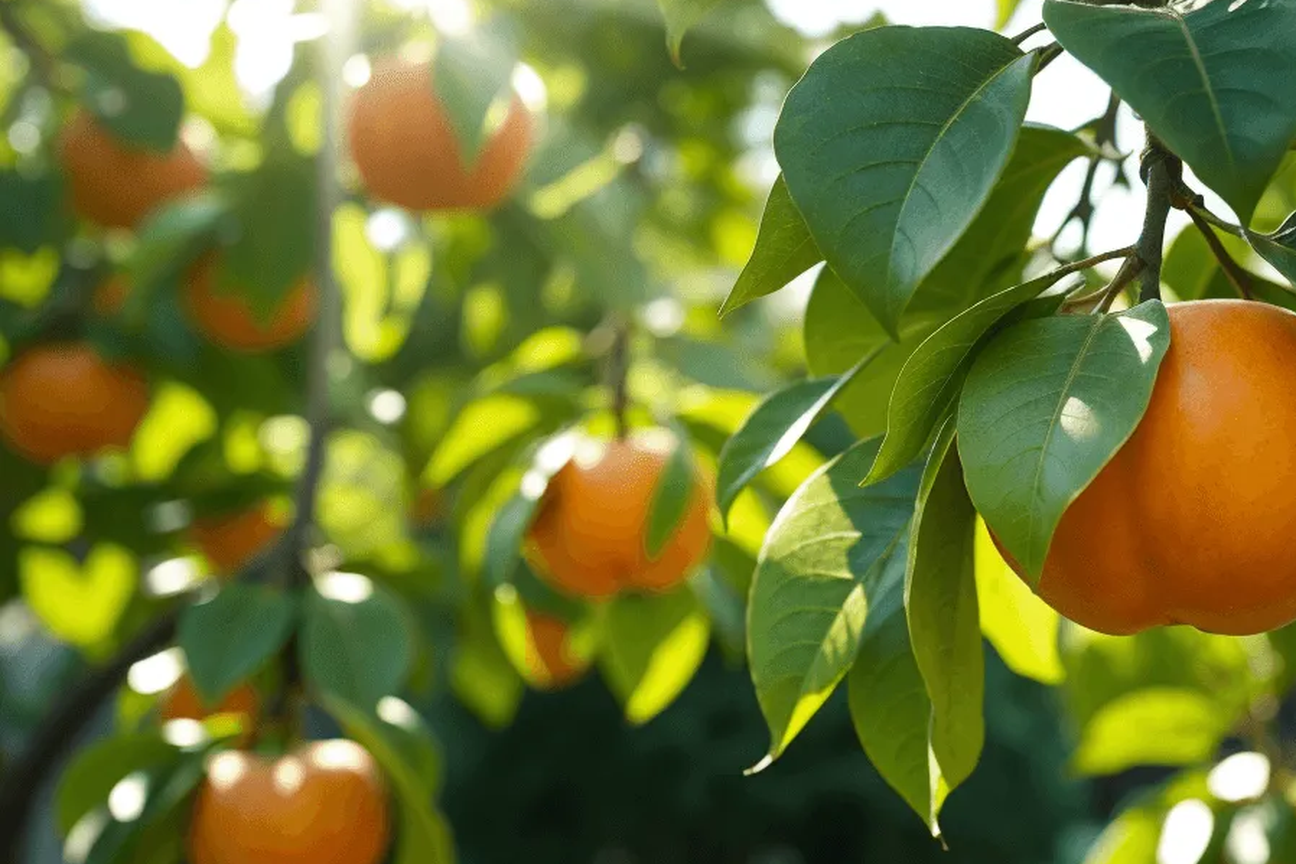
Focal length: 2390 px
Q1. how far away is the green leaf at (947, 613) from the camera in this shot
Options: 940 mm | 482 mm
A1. 482 mm

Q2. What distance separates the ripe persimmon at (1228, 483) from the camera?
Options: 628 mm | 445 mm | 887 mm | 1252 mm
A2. 445 mm

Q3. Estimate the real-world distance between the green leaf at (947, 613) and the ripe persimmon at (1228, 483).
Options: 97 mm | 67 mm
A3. 67 mm

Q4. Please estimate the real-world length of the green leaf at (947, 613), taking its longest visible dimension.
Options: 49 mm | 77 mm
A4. 77 mm

